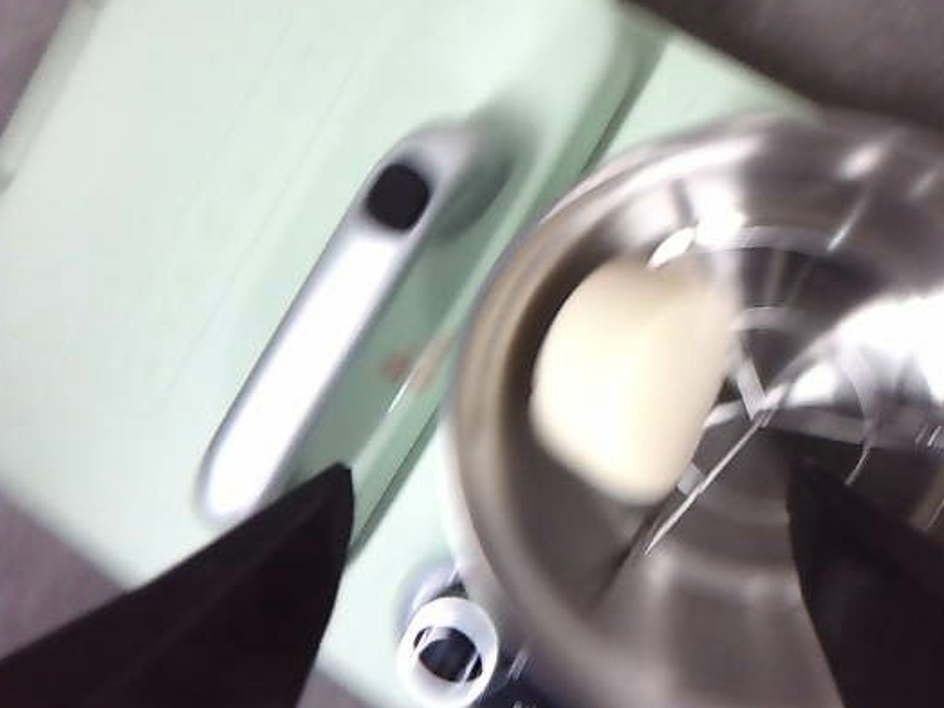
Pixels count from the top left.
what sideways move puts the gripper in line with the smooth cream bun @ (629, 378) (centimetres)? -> 1.5 right
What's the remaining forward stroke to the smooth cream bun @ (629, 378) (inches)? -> 3.0
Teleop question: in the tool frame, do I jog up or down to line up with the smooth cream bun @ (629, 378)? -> down
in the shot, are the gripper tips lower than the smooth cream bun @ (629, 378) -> yes
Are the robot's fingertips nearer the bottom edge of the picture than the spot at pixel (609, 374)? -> yes
